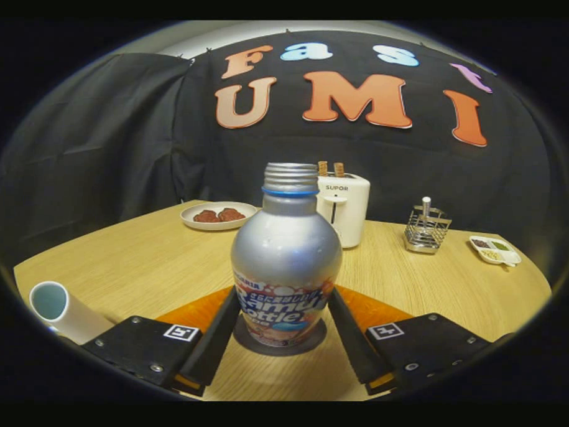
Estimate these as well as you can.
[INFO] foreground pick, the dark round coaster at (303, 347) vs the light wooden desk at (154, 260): the dark round coaster
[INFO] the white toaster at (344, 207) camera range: 13.7 inches
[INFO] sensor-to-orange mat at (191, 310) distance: 3.9 inches
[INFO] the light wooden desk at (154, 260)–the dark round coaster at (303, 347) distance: 10.7 inches
